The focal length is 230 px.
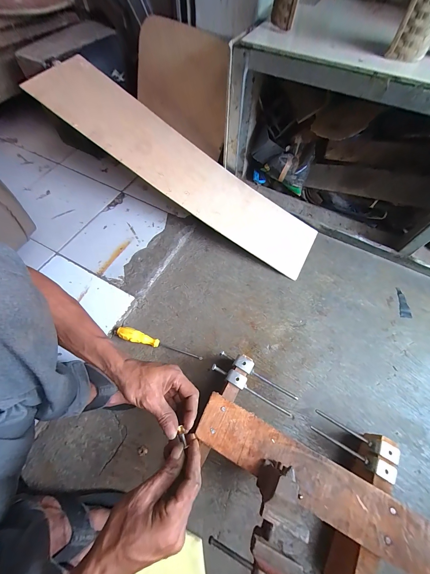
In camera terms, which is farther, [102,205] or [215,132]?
[215,132]

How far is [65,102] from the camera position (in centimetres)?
57.7

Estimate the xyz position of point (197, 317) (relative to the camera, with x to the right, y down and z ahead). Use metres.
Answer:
(-0.047, 0.084, 0.626)

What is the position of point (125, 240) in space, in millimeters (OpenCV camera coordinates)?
(-276, -144, 714)

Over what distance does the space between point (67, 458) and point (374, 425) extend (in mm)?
658

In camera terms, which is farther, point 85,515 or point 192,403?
point 85,515

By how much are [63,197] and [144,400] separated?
2.552ft

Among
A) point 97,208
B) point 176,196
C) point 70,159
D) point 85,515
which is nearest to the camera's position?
point 85,515

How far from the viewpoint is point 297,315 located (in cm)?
62.5

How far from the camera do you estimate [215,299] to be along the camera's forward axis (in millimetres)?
649

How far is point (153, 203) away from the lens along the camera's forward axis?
0.79 metres

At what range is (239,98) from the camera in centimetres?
59.2

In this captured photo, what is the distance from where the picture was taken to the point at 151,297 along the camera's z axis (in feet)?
2.15

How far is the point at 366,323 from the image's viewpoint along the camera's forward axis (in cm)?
61.7

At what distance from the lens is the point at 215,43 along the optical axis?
0.61 metres

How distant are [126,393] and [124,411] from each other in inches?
9.81

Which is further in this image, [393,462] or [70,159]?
[70,159]

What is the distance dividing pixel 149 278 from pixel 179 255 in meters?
0.12

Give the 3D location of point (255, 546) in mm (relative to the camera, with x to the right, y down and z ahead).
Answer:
(50, 318, 284)

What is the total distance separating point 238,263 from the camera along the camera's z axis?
69.3cm

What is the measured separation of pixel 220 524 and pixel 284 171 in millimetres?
883

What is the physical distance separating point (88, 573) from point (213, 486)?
0.927 ft

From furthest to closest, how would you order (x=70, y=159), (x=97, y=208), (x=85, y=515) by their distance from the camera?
(x=70, y=159) > (x=97, y=208) > (x=85, y=515)
